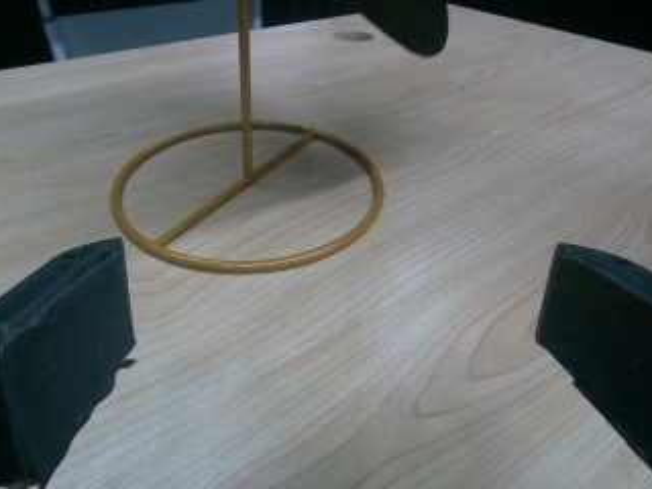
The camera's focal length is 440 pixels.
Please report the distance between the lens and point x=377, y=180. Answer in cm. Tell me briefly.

The camera sees point x=377, y=180 at a depth of 27.0 centimeters.

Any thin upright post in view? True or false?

True

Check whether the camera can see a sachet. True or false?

False

